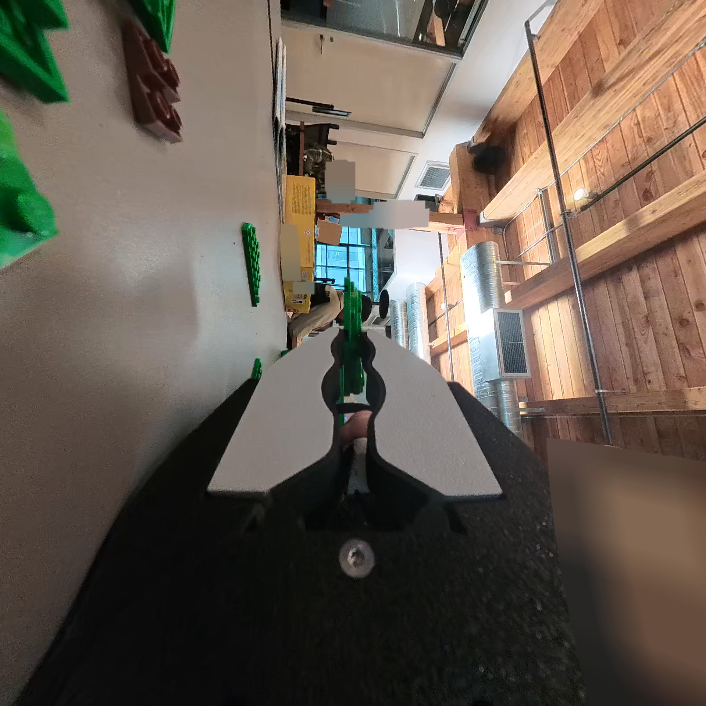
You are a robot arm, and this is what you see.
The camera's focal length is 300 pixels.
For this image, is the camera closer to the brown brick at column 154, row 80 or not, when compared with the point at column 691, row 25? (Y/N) Y
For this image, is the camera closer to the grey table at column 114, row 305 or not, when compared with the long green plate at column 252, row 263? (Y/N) Y
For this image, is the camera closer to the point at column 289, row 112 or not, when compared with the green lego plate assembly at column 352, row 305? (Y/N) N
